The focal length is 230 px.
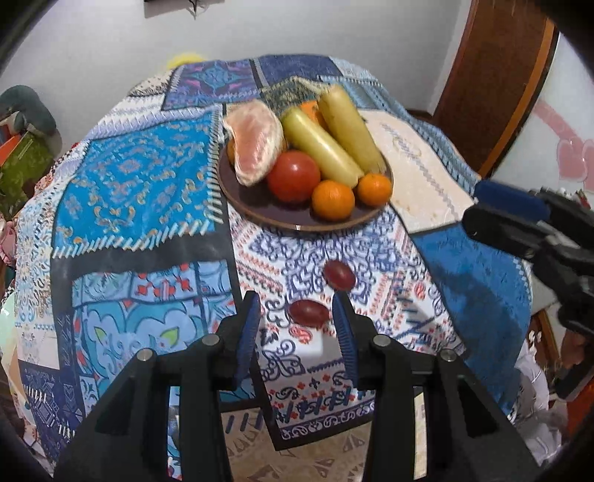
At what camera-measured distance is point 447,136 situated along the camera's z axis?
1642 mm

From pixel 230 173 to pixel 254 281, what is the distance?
0.120m

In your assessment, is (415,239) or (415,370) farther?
(415,239)

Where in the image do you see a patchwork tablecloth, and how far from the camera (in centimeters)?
(141, 193), 20.6 centimeters

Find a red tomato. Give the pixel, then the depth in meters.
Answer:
(293,176), 0.189 meters

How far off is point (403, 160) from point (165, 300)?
1.090 ft

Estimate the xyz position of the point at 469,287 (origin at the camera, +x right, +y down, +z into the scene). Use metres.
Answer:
(0.183, 0.052, 0.189)

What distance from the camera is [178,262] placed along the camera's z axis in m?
0.175

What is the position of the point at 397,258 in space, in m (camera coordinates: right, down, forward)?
(0.090, 0.018, 0.194)

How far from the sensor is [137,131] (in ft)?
0.944

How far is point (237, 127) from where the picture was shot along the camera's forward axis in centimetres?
19.3

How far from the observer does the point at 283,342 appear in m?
0.150

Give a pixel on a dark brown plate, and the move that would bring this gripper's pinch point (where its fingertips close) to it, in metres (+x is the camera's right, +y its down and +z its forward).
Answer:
(260, 211), offset (-0.033, -0.059, 0.069)

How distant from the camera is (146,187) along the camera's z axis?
0.211m

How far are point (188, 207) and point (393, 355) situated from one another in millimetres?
206

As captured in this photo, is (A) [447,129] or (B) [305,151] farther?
(A) [447,129]

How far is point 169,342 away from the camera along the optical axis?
138mm

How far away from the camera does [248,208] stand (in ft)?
0.646

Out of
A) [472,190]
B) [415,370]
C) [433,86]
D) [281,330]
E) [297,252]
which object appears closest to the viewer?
[415,370]

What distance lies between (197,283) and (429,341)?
19.5cm
